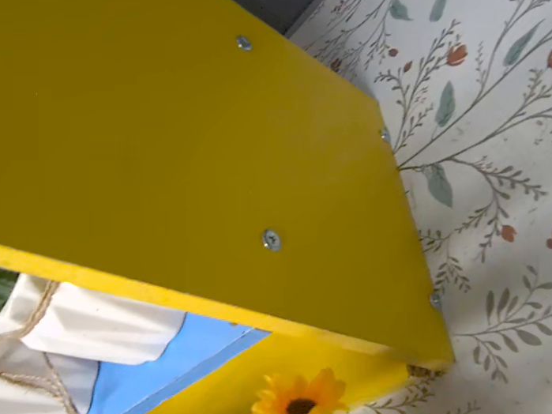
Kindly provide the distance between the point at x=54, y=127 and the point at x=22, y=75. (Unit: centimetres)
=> 2.2 centimetres
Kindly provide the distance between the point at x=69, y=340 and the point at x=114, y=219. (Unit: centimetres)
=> 8.9 centimetres
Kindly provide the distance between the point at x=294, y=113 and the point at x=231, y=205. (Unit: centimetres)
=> 10.1 centimetres
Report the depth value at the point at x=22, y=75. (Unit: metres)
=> 0.200 metres
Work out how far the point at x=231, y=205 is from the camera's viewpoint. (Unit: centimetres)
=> 24.2 centimetres
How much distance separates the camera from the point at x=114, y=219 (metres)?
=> 0.195 metres
